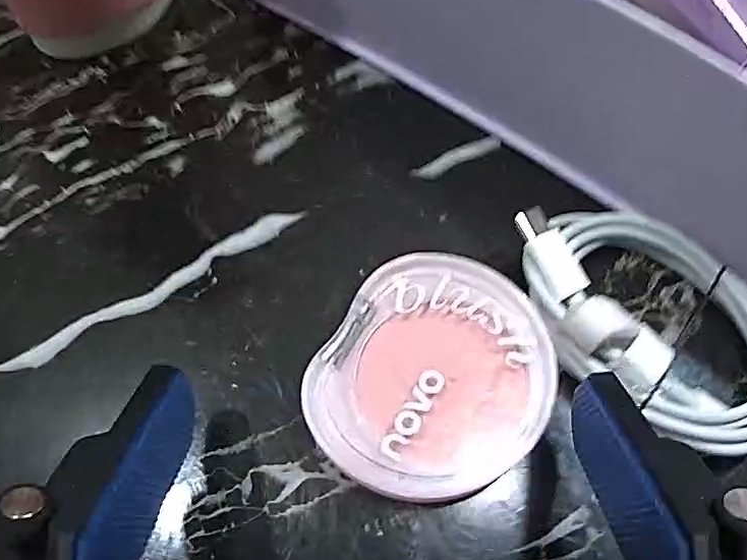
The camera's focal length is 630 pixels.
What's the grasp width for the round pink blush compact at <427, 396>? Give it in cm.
4.9 centimetres.
